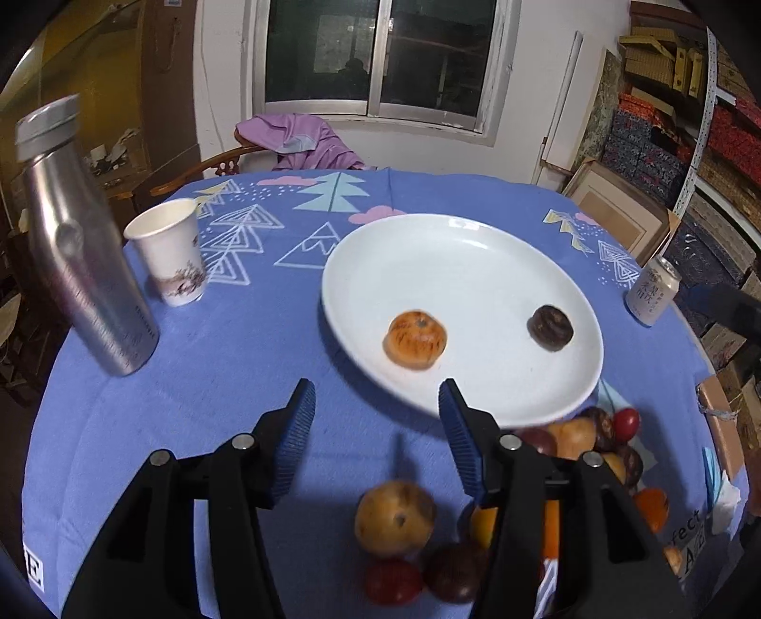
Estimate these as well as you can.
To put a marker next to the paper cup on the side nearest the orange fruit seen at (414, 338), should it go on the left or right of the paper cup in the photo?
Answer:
Right
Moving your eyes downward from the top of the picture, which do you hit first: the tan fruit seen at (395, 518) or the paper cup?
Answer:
The paper cup
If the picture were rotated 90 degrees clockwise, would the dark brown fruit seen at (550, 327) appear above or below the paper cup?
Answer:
Below
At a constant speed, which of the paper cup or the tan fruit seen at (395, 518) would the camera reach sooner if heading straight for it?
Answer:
The tan fruit
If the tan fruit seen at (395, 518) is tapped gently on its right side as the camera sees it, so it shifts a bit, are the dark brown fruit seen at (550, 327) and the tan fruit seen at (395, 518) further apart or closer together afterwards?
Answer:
Further apart
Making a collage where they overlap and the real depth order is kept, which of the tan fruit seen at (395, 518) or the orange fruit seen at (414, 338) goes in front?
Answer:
The tan fruit
